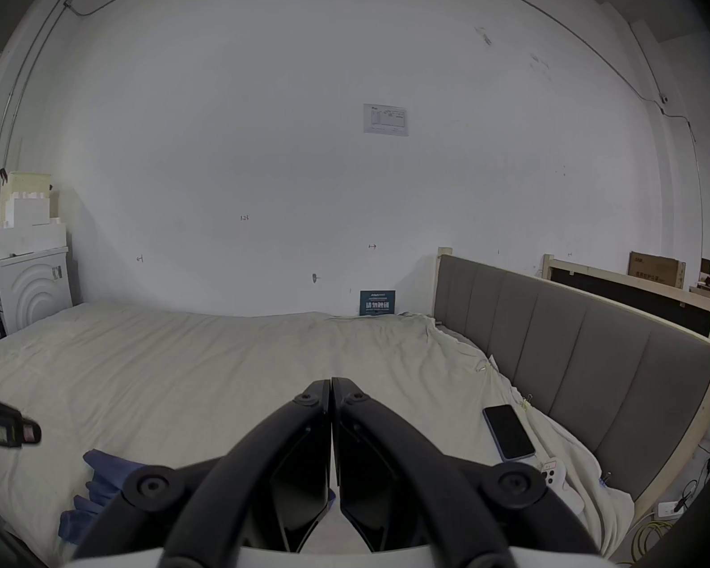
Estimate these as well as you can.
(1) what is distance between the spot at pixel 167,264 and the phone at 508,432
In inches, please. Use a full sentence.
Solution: A string stretched from the spot at pixel 167,264 to the phone at 508,432 would measure 59.3 inches.
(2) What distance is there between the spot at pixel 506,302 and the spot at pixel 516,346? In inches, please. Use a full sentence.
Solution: The distance from the spot at pixel 506,302 to the spot at pixel 516,346 is 5.1 inches.
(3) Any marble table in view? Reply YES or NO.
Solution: NO
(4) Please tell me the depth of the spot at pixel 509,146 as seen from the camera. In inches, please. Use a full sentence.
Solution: Looking through the camera, the spot at pixel 509,146 is about 46.0 inches away.
